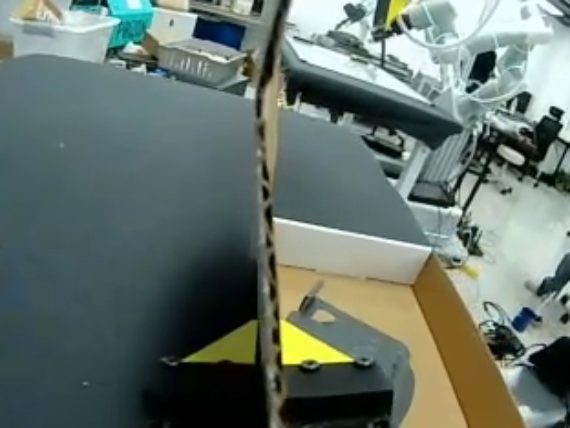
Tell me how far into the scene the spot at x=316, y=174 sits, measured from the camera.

approx. 0.47 meters

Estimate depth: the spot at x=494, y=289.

approx. 1.95 meters

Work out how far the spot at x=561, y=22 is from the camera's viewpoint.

approx. 4.33 meters

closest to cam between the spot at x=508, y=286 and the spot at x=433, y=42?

the spot at x=433, y=42

